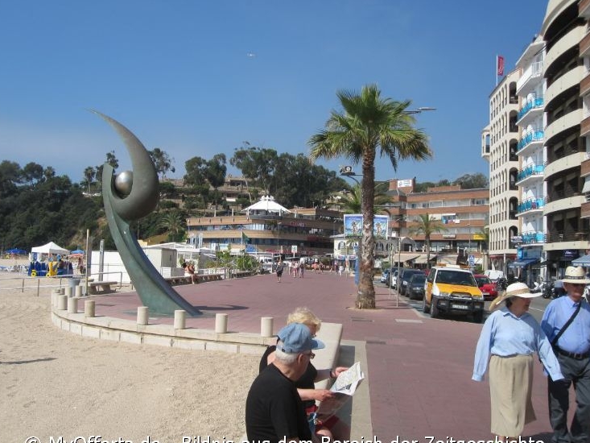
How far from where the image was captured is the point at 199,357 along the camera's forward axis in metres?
10.6

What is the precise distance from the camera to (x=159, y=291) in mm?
15056

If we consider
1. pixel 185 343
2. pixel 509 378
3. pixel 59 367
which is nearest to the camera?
pixel 509 378

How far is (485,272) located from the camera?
1968 inches

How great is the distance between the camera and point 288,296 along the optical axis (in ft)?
90.0

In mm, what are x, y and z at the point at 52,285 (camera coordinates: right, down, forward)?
(-13400, 3538, 31396)

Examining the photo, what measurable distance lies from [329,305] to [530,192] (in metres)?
36.6

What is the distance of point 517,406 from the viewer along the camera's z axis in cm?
499

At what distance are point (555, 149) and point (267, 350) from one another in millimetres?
45840

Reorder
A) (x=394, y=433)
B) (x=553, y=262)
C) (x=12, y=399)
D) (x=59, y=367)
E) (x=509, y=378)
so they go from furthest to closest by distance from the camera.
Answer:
1. (x=553, y=262)
2. (x=59, y=367)
3. (x=12, y=399)
4. (x=394, y=433)
5. (x=509, y=378)

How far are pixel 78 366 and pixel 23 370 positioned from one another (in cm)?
86

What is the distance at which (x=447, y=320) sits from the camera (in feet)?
61.4

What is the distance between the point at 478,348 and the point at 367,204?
15335 millimetres

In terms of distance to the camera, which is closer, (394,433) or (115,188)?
(394,433)

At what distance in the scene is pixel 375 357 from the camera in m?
10.8

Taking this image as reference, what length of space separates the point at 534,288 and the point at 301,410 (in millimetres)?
37400

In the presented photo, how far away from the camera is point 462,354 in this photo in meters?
11.6

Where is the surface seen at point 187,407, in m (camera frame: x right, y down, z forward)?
(-1.35, 2.34, 7.22)

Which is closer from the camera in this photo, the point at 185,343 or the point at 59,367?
the point at 59,367

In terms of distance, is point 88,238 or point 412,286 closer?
point 88,238

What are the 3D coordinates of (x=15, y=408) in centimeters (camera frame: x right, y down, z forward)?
(-353, 237, 719)

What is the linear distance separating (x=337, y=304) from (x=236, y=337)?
41.4 feet

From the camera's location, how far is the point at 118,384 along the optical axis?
8.45m
